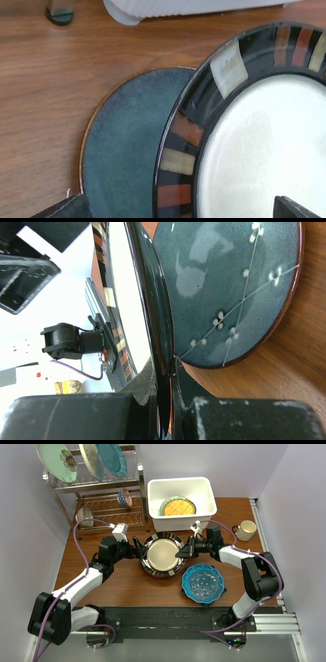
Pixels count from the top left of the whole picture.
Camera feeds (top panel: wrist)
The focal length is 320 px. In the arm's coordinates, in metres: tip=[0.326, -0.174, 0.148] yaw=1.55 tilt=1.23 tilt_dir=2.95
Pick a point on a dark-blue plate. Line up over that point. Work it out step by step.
Dark-blue plate: at (123, 188)
Where the gripper would land: (162, 211)
Offset right in the picture: about 0.000 m
Offset up in the picture: about 0.032 m
Picture right, in the arm's axes = (cos(yaw), sin(yaw)) = (cos(1.55), sin(1.55)) = (0.021, 1.000)
Picture up, in the arm's axes = (-sin(yaw), cos(yaw)) = (-1.000, 0.021)
Move = offset right * picture right + offset up * picture up = 0.000 * (0.021, 1.000) + 0.032 * (-1.000, 0.021) = (-0.032, 0.001) m
Target = tip + move = (0.326, -0.174) + (-0.032, 0.001) = (0.294, -0.173) m
Distance to move = sqrt((-0.032)^2 + 0.001^2) = 0.032 m
Lined up to begin with (within 0.02 m)? 0.032 >= 0.02, so no
